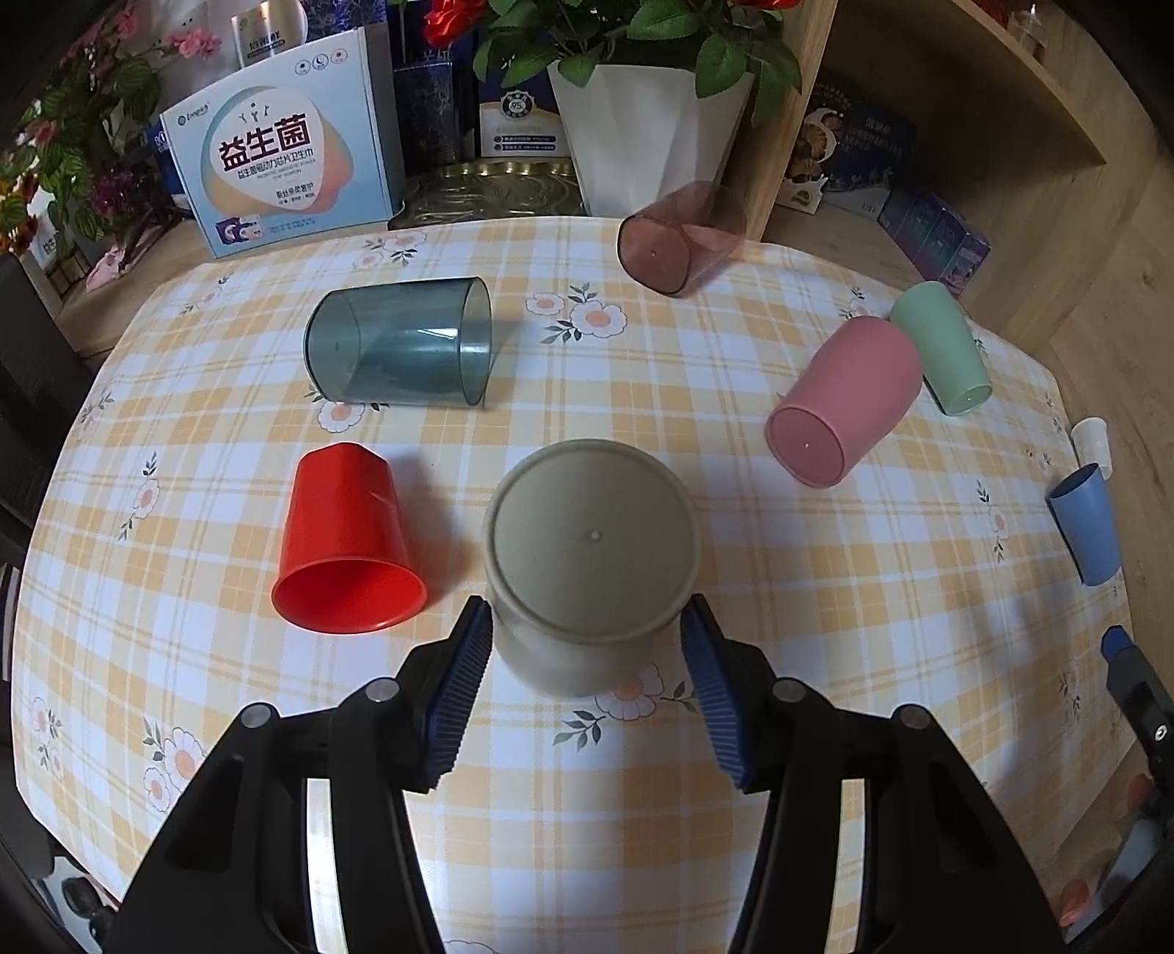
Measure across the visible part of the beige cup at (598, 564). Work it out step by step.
Actual size ≈ 4.9 cm
Edge pixels: (487, 579), (699, 552)
Apparent size = √((699 - 487)² + (579 - 552)²) = 214 px
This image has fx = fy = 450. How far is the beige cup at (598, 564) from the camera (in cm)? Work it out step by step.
Depth = focal length · actual size / apparent size = 450 · 4.9 / 214 = 10.3 cm
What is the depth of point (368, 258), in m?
0.32
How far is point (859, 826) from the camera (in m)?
0.15
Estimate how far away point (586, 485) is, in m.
0.11
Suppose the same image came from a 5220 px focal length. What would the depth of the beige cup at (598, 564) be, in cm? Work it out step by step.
Depth = focal length · actual size / apparent size = 5220 · 4.9 / 214 = 119.5 cm
